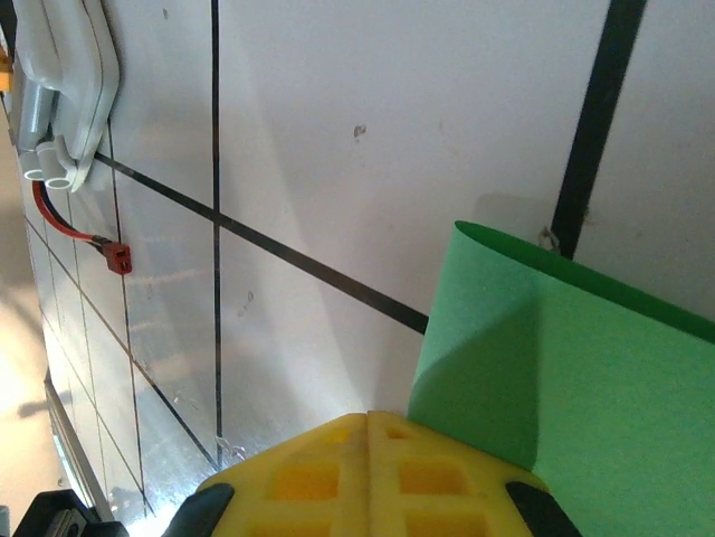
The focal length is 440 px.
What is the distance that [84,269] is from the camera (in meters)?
0.280

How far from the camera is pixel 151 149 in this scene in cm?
16.2

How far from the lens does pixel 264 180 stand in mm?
111

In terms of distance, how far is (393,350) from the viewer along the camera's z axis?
88mm

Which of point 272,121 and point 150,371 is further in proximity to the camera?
point 150,371

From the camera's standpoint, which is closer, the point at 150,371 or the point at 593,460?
the point at 593,460

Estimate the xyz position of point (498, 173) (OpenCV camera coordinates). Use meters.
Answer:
(0.021, -0.015, 0.065)

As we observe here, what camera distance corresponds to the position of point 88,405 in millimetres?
363

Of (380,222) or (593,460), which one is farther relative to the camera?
(380,222)

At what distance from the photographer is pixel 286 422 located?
124 millimetres

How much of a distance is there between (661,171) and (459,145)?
2.8 cm

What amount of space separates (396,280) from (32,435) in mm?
689

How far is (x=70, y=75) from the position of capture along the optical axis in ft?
0.546

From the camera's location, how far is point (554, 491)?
0.216ft

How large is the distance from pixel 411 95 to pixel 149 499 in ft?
0.936

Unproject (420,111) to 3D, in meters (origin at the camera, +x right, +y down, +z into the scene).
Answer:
(0.011, -0.027, 0.073)

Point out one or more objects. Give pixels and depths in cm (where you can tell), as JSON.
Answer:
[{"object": "paper", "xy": [580, 380], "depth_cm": 5.9}, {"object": "red wire", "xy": [51, 219]}]
